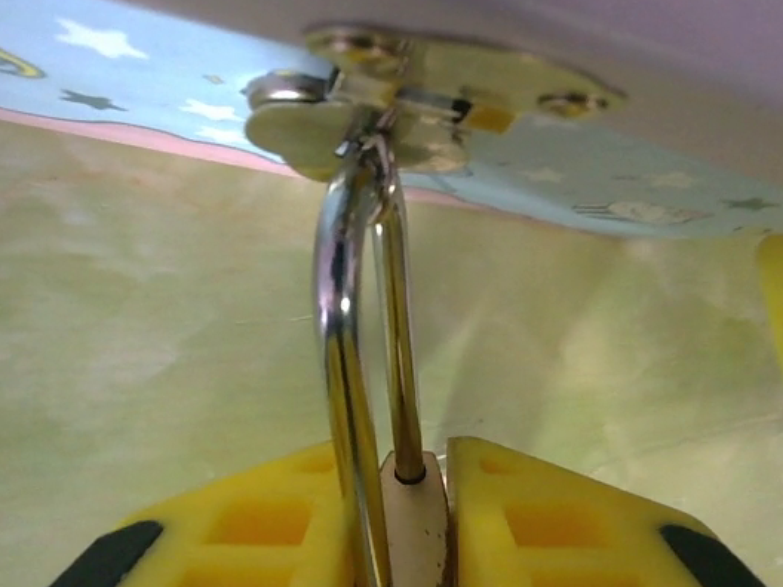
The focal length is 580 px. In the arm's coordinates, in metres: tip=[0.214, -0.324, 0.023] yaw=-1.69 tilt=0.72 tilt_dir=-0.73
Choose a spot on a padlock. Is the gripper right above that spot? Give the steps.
Padlock: at (414, 529)
Spot straight below the gripper: (407, 429)
Gap right in the picture ≈ -0.007 m
Gap up in the picture ≈ -0.009 m
Picture right, in the arm's axes = (cos(yaw), sin(yaw)) = (cos(-1.69), sin(-1.69)) = (-0.119, -0.993)
Picture up, in the arm's axes = (-sin(yaw), cos(yaw)) = (0.993, -0.119)
Move = gap right × picture right + gap up × picture up = -0.007 × (-0.119, -0.993) + (-0.009) × (0.993, -0.119) = (-0.008, 0.008) m
Goal = tip + move = (0.214, -0.324) + (-0.008, 0.008) = (0.206, -0.316) m
Distance to move = √((-0.008)² + 0.008²) = 0.011 m
Lined up (within 0.02 m)? 0.011 < 0.02, so yes
